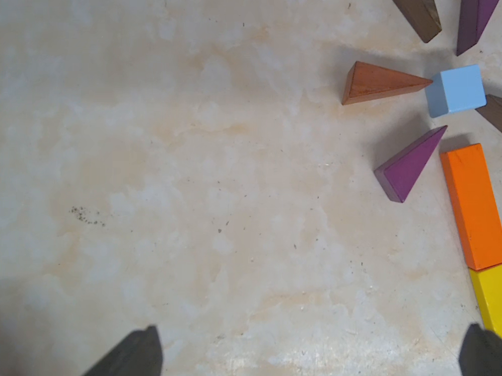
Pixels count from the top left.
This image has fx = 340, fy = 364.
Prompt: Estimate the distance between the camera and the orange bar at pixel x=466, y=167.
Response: 10.3 inches

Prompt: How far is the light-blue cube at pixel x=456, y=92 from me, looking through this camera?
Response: 9.7 inches

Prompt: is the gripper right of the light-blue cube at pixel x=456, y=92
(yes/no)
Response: no

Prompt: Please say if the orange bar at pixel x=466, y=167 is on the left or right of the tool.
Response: right

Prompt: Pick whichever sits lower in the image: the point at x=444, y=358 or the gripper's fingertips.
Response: the point at x=444, y=358

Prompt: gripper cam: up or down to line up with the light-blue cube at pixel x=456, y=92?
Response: up

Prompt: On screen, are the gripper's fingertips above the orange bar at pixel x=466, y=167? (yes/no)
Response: no

